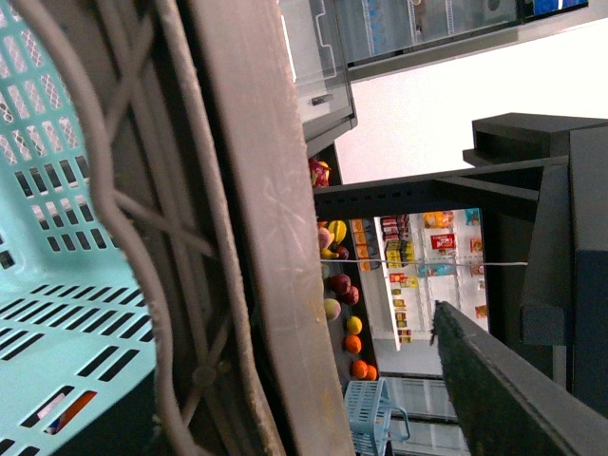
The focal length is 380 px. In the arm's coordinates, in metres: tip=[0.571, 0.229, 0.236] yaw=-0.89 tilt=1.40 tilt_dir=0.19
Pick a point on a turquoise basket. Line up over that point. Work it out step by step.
Turquoise basket: at (58, 238)
Spot straight below the gripper: (336, 311)
Offset right in the image ≈ 0.091 m (as if seen from straight overhead; perspective puts the point's pixel left of the landing spot)
Offset up in the image ≈ 0.112 m
Image right, in the arm's axes = (cos(yaw), sin(yaw)) = (cos(-0.89), sin(-0.89)) = (0.629, -0.777)
Image up, in the arm's axes = (-sin(yaw), cos(yaw)) = (0.777, 0.629)
Move = offset right × image right + offset up × image up = 0.091 × (0.629, -0.777) + 0.112 × (0.777, 0.629) = (0.144, 0.000) m
Target = tip + move = (0.571, 0.229) + (0.144, 0.000) = (0.715, 0.229) m
Distance to move = √(0.144² + 0.000²) = 0.144 m
Lined up before the move (within 0.02 m)? 0.144 ≥ 0.02, so no
